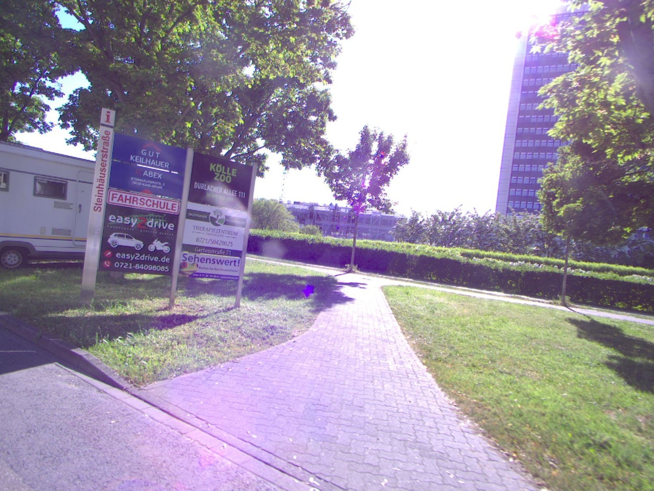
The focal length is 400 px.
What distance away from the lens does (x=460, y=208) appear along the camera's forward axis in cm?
4149

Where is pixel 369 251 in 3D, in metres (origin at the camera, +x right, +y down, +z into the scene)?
(2.64, 0.40, 25.21)

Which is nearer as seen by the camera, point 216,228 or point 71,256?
point 216,228

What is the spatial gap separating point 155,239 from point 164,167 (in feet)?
4.10

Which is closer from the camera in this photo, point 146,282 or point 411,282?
point 146,282

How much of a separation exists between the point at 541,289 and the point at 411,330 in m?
16.2

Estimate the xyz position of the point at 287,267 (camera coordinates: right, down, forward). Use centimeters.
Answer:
(-195, 102, 1954)

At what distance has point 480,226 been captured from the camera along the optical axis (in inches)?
1603

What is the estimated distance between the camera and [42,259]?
32.8ft

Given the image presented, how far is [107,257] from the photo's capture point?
6746 millimetres

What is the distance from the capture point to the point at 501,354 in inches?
275

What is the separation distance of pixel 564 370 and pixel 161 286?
8613 mm

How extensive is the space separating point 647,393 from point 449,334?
3.34 m

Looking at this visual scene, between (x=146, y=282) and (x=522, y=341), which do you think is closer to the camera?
(x=522, y=341)

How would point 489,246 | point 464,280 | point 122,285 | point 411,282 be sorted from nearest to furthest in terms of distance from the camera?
point 122,285 → point 411,282 → point 464,280 → point 489,246

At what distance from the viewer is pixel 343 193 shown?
2159cm

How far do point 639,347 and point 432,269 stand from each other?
13726 millimetres

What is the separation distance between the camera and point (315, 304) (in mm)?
10173

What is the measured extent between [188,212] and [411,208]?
3589 centimetres

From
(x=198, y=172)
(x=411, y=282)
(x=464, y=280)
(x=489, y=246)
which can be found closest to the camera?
(x=198, y=172)

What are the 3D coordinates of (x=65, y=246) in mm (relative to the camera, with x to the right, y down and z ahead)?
(-6853, 26, 10445)

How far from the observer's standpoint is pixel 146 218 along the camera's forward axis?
7000 mm

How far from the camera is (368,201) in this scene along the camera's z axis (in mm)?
21505
